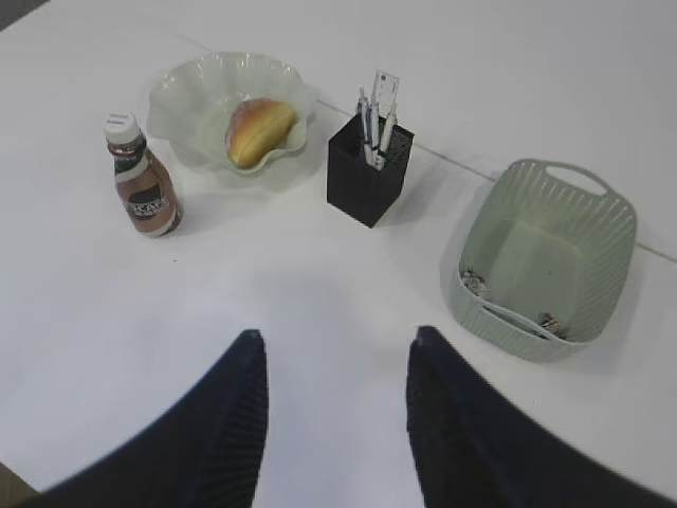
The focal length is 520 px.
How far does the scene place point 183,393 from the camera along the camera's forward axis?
52.9 cm

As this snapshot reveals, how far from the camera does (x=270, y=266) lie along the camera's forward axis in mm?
615

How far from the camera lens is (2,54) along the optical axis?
0.815 meters

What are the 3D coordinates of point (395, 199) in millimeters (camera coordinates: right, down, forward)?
(70, -44, 669)

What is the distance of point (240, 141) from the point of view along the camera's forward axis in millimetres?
652

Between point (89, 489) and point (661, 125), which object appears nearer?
point (89, 489)

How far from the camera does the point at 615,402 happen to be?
0.540 m

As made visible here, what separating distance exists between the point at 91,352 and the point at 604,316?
1.724 feet

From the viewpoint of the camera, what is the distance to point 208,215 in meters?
0.654

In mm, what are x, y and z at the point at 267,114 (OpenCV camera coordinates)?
(-95, -153, 671)

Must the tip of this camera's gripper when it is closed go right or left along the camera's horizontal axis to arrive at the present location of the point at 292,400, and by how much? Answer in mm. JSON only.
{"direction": "left", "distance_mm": 48}

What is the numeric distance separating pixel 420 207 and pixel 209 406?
60.7cm

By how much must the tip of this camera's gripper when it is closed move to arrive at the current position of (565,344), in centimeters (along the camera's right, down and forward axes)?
(20.8, 7.7, 36.0)

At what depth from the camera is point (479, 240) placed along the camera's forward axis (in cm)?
63.0

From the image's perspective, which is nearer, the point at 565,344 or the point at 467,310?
the point at 565,344

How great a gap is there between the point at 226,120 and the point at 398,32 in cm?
33.7

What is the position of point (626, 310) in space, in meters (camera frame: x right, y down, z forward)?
(0.328, 0.088, 0.600)

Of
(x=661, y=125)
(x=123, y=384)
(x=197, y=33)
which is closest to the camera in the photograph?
(x=123, y=384)

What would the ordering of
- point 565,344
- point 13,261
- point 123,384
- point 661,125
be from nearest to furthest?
point 565,344
point 123,384
point 13,261
point 661,125

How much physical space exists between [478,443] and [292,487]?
18.27 inches

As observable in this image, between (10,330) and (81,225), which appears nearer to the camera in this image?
(10,330)

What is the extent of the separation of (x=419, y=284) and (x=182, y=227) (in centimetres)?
29.8

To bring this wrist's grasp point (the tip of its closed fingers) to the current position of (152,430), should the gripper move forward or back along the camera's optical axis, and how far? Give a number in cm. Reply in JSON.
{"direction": "back", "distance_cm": 4.2}

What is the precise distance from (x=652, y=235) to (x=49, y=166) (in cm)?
78.3

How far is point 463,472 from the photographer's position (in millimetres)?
77

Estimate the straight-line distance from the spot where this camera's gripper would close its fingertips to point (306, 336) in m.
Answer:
0.456

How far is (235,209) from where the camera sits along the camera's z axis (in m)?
0.661
